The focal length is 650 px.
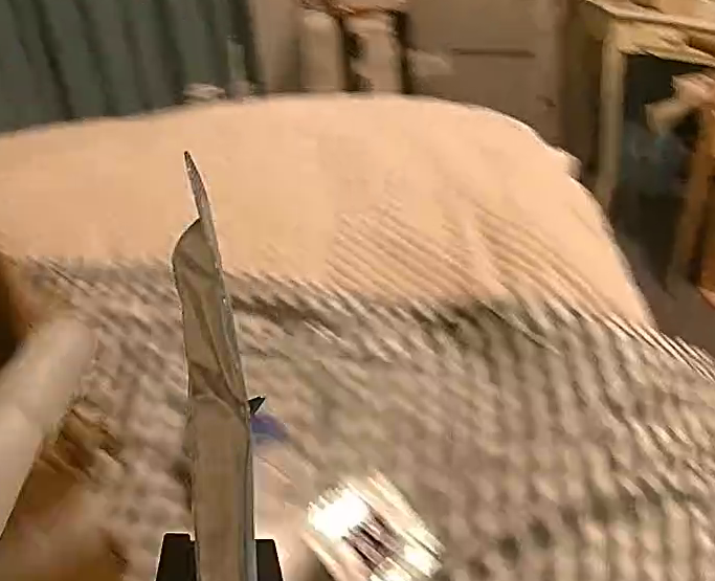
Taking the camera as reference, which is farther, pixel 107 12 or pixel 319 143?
pixel 107 12

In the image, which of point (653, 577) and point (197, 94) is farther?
point (197, 94)

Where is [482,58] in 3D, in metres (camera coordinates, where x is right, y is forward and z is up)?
(0.409, 1.904, 0.722)

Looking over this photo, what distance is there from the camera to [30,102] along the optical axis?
7.485 ft

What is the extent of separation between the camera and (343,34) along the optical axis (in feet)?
6.066

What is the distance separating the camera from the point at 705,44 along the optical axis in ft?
4.502

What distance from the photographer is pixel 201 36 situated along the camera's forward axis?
227.5 cm

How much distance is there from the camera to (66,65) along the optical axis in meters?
2.275

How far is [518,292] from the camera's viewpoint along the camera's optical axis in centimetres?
48.2

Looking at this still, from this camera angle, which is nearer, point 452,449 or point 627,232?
point 452,449

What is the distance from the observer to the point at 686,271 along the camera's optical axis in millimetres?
1782

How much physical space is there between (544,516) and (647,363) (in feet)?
0.482

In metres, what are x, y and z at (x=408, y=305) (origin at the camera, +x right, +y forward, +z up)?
(0.041, 0.519, -0.011)

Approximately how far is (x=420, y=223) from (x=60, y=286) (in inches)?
12.72

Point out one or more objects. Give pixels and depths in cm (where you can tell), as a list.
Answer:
- bed [532,420]: 41.3 cm
- thin silvery packet [213,357]
- small shiny packet [375,540]: 34.9 cm

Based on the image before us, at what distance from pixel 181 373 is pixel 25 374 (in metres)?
0.292

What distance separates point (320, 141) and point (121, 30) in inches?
78.02

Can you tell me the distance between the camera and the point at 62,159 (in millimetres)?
674
